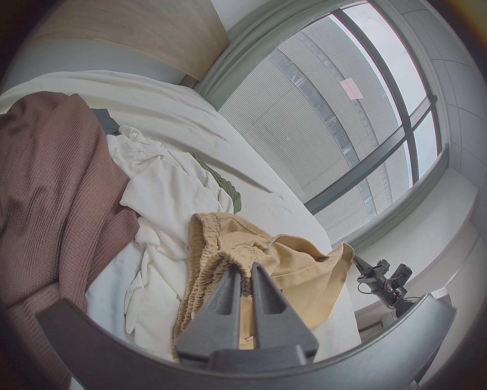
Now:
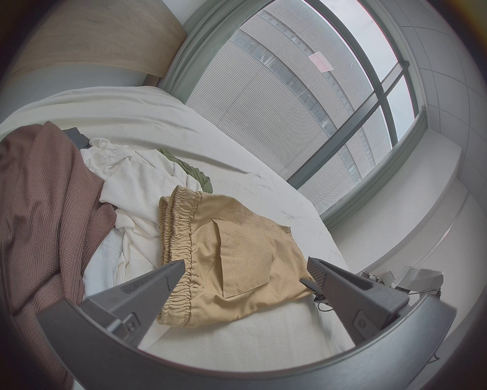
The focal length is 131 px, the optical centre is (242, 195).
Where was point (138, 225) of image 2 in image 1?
[163, 241]
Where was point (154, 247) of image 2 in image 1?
[179, 272]
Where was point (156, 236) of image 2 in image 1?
[183, 259]
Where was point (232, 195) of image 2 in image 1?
[257, 215]
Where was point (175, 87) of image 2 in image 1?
[210, 93]
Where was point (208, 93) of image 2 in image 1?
[241, 104]
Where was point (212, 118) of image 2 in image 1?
[241, 130]
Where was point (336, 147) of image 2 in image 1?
[358, 178]
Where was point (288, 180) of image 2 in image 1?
[305, 204]
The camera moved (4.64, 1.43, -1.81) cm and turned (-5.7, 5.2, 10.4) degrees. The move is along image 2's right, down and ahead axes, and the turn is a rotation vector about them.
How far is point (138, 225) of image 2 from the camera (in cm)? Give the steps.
In image 1: (163, 241)
Lens distortion: too large to triangulate
Depth ~ 13.3 cm
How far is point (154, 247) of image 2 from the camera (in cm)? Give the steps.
In image 1: (179, 272)
Lens distortion: too large to triangulate
Depth ~ 13.4 cm
